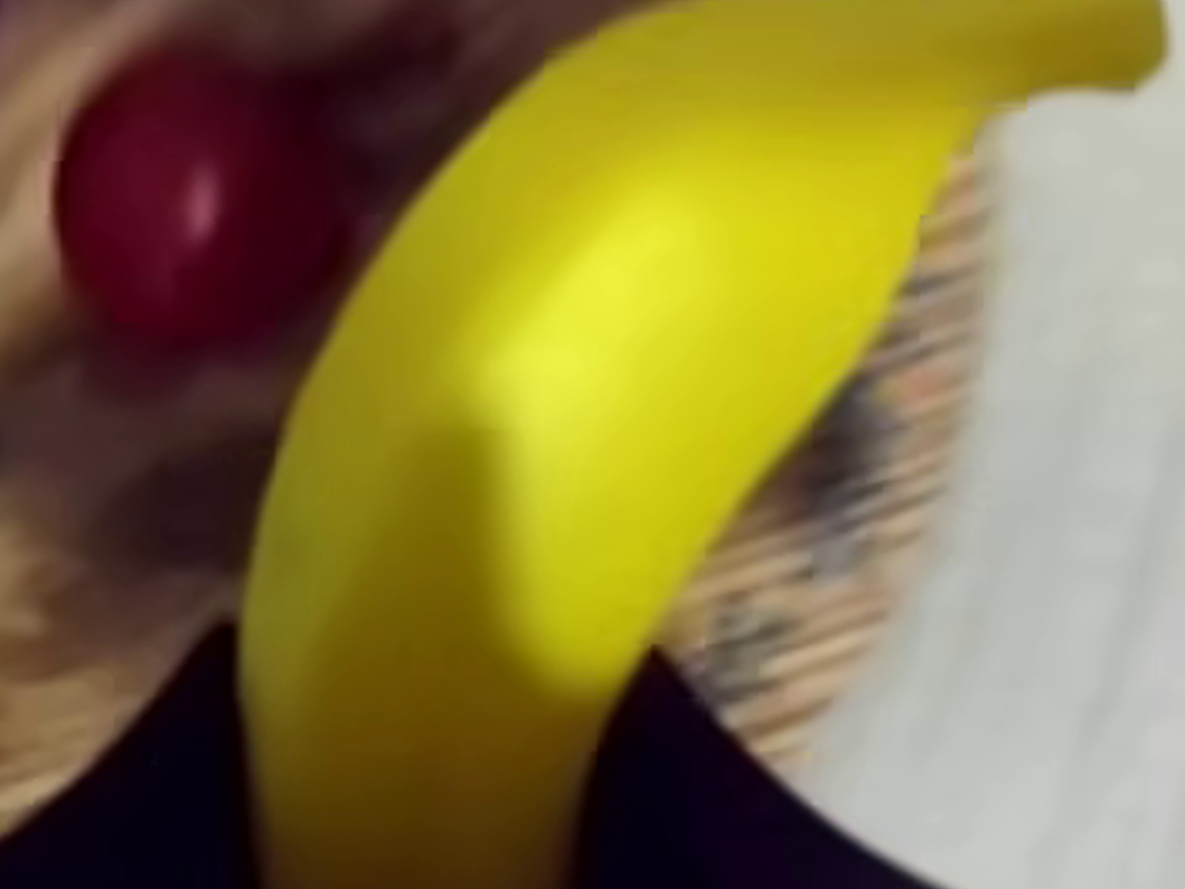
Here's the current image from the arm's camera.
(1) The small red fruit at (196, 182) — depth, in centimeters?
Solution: About 18.2 centimeters
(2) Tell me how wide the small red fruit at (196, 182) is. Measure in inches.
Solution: About 1.7 inches
